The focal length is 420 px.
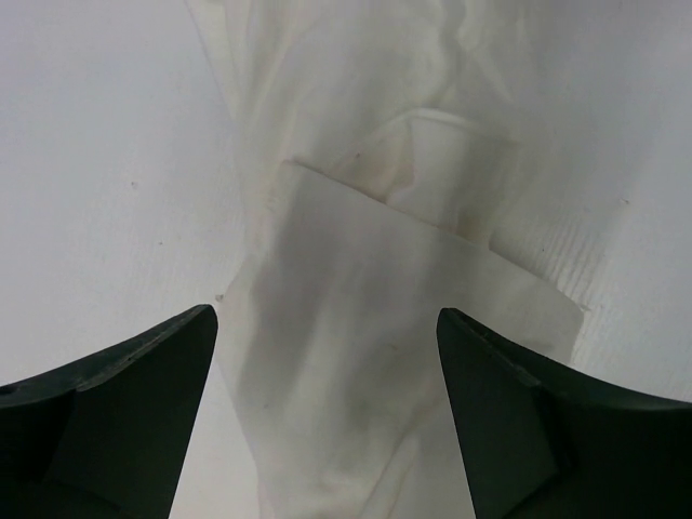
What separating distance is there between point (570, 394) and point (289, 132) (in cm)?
19.7

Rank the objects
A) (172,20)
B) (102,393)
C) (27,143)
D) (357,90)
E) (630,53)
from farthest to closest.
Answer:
(27,143) > (172,20) > (630,53) > (357,90) > (102,393)

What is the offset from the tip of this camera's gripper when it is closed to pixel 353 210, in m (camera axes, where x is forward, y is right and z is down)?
(0.017, 0.010, -0.039)

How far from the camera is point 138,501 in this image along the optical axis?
0.311 ft

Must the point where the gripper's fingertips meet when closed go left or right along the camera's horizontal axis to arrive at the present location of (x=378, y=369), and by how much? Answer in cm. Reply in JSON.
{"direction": "right", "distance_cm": 2.0}

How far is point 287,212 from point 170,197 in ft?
0.37

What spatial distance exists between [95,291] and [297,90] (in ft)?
0.60

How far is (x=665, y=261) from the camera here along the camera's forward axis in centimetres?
20.1

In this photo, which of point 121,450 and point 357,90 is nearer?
point 121,450

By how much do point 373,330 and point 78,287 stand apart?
21.4cm

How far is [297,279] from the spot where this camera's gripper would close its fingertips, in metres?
0.03

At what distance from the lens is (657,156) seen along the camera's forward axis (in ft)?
0.64

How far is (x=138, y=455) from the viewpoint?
0.10 metres

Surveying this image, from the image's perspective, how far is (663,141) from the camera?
195mm

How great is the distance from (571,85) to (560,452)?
190 mm

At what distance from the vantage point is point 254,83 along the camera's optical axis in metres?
0.23

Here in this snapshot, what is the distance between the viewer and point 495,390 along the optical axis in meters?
0.10

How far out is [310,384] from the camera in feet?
0.57

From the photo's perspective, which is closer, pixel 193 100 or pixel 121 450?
pixel 121 450

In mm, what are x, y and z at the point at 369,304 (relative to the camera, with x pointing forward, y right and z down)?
(168, 11, 15)

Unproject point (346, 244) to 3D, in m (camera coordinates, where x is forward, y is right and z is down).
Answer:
(0.169, 0.002, -0.008)

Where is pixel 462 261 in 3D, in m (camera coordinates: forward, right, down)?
(0.164, 0.047, -0.002)

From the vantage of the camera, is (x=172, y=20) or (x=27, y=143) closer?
(x=172, y=20)

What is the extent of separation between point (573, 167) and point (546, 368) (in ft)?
0.49

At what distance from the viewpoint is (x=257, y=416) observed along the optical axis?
18.6 cm

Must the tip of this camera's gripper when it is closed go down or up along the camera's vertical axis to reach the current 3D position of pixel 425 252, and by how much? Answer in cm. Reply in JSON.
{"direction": "up", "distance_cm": 2.2}

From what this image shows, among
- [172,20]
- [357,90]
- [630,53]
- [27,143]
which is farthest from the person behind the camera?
[27,143]
